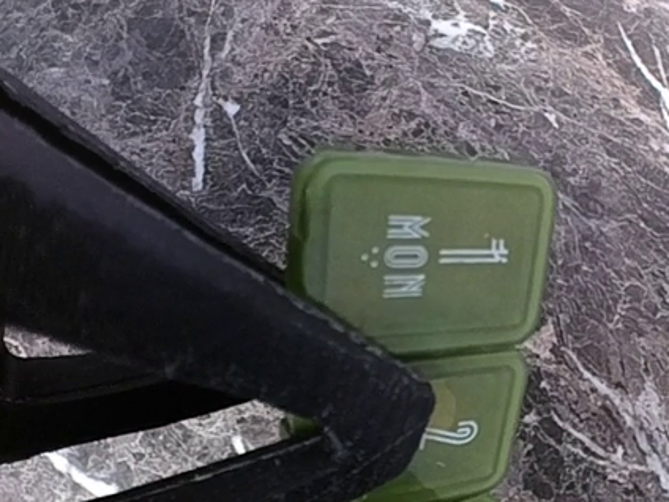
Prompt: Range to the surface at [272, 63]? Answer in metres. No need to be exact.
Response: 0.24 m

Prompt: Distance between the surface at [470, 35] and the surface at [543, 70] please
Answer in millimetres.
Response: 38 mm

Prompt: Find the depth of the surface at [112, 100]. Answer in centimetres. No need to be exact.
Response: 24 cm

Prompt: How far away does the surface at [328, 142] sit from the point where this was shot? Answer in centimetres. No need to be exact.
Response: 22 cm

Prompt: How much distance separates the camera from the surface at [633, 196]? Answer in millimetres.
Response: 211 mm

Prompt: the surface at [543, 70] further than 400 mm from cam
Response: no

